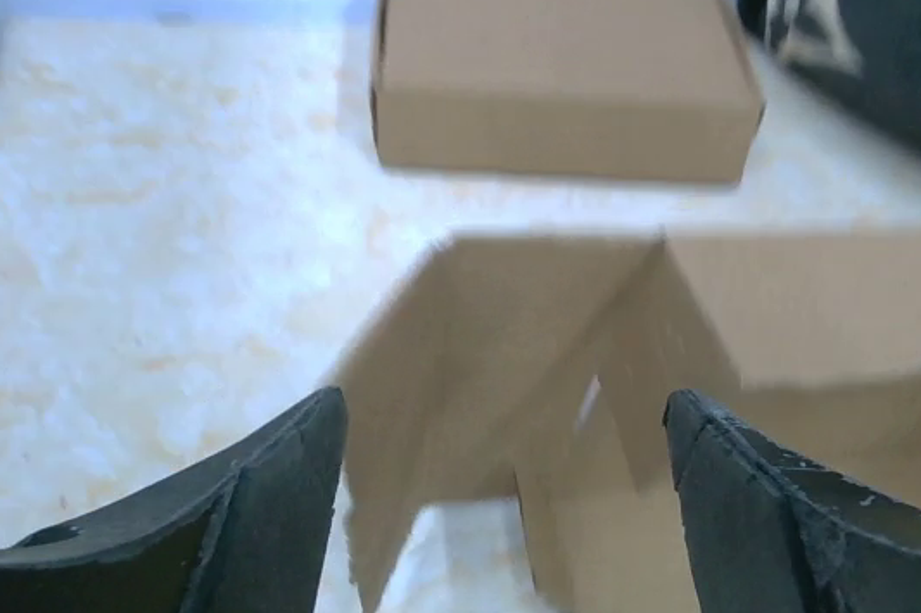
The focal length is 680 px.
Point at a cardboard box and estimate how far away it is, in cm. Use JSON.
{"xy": [545, 61], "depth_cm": 45.0}
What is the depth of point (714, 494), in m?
0.12
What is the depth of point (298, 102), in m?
0.49
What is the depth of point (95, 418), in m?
0.35
